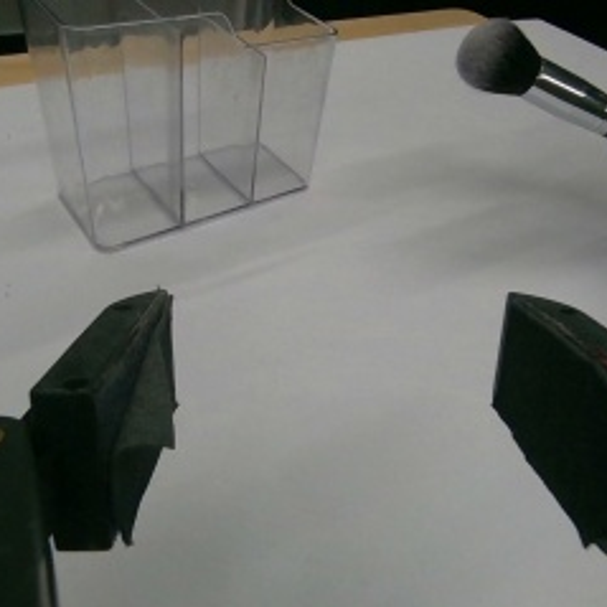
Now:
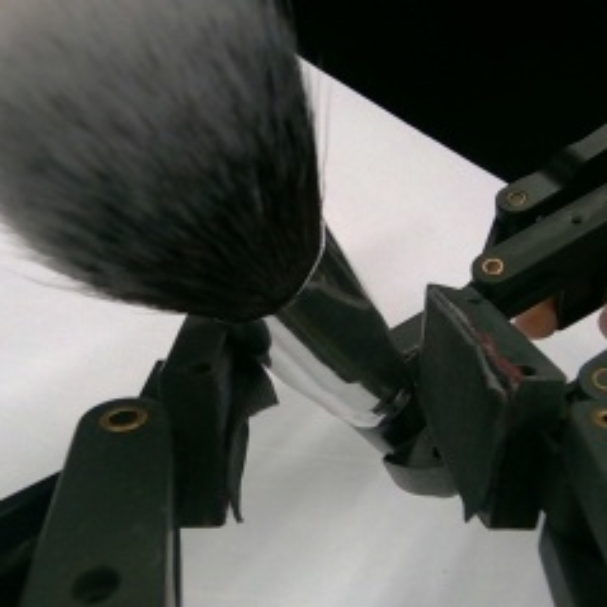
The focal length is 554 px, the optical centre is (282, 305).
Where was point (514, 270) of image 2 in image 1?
out of view
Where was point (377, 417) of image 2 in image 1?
moved
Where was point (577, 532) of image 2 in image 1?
on the gripper
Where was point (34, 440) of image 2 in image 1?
[441, 314]
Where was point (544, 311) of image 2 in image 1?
out of view
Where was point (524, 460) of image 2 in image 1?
on the gripper
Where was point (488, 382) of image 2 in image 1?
on the gripper
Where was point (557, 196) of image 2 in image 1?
moved
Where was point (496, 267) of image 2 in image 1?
out of view
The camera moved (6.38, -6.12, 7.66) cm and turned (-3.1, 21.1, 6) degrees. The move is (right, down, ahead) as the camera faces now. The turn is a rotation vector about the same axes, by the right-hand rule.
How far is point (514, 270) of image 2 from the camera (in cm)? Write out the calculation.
In image 1: out of view, so can't triangulate
Estimated depth ≈ 13.3 cm
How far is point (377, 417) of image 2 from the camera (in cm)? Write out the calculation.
In image 1: it moved, so can't triangulate
Estimated depth ≈ 10.5 cm
